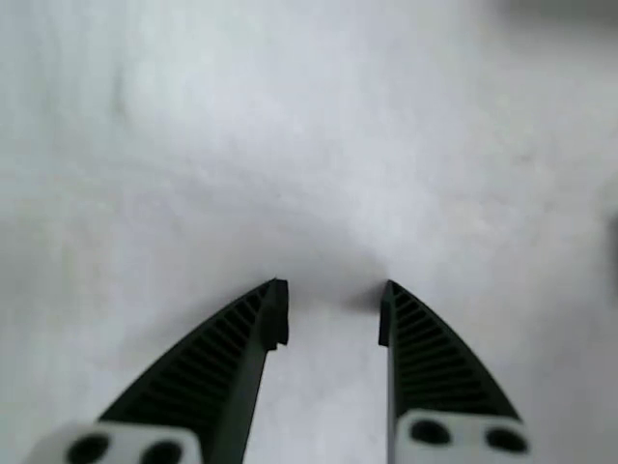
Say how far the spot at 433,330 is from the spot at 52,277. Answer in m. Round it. 0.11m
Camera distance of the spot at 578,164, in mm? 117mm
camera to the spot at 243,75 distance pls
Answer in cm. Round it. 11cm
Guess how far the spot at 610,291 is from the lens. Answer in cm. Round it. 12cm
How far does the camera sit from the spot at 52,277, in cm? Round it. 13cm
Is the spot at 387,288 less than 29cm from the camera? Yes
